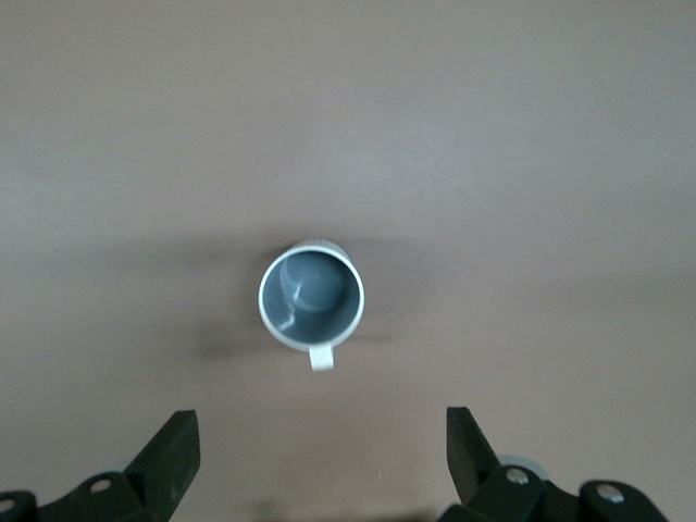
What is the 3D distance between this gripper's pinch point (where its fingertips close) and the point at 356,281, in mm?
197

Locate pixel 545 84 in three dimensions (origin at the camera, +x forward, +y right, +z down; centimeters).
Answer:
(39.8, 18.6, -17.0)

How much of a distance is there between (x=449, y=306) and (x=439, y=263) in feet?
0.149

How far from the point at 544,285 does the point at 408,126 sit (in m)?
0.212

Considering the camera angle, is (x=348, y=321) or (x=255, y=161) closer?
(x=348, y=321)

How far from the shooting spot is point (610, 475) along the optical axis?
0.466 meters

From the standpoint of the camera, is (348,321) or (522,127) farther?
(522,127)

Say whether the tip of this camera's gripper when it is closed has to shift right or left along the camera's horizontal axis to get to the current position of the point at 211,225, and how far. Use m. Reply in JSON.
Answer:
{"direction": "left", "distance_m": 0.125}

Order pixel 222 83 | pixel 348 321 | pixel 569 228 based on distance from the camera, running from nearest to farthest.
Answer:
pixel 348 321
pixel 222 83
pixel 569 228

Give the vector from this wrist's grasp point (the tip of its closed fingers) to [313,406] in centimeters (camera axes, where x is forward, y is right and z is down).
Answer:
(27.8, -2.8, 9.1)

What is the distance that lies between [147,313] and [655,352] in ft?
1.744

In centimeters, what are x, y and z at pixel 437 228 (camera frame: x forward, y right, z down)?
(41.7, 8.6, -3.3)

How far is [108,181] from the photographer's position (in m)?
0.400

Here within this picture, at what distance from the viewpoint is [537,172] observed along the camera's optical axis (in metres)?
0.411

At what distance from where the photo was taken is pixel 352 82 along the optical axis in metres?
0.393

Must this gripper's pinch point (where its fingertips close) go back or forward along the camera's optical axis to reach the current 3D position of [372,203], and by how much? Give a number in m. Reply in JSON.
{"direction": "forward", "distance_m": 0.248}

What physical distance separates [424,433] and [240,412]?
19.7 cm

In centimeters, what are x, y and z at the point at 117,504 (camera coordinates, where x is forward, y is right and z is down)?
(9.6, -5.3, 5.5)

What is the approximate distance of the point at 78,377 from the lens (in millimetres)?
429

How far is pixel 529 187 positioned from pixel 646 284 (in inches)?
6.45

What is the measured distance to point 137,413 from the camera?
43.7 centimetres

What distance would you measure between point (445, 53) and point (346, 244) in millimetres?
202

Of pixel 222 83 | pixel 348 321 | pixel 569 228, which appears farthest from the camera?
pixel 569 228

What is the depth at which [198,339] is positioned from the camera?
1.401 feet

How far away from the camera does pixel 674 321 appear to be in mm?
440

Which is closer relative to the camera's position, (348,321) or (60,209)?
(348,321)

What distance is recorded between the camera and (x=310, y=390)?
0.439 m
